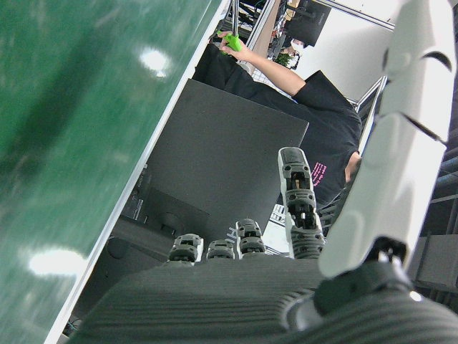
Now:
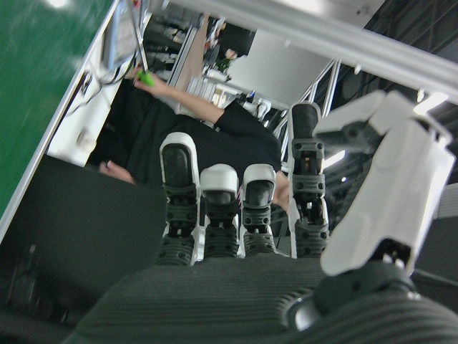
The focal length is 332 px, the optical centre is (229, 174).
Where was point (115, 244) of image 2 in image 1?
[229, 161]
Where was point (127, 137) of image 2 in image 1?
hidden
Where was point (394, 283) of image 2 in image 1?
on the gripper
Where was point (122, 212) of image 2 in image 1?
[239, 129]
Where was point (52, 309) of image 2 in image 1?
[161, 223]
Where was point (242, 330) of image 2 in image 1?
on the gripper
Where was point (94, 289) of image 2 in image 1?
[204, 206]
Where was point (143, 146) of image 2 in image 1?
hidden
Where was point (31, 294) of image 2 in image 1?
[141, 208]
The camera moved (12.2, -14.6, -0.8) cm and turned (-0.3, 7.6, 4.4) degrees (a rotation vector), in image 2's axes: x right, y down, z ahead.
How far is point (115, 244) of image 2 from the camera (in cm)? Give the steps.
In image 1: (229, 161)
Lens distortion: small
Corrected for the turn = (229, 161) rotated by (0.3, -7.6, -4.4) degrees = (184, 161)
Parallax in y = 161 - 244 = -83 px
Pixels from centre = 161 - 174 = -13 px
Depth = (focal length × move down - pixels from centre × move ahead) / parallax = (332 × (-14.6) - (-13) × (-0.8)) / (-83) = (-4847.2 - 10.4) / (-83) = -4857.6 / (-83) = 58.5 cm
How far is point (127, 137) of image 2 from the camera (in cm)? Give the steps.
In image 1: hidden, so can't triangulate
Depth by eye ≈ 136.6 cm
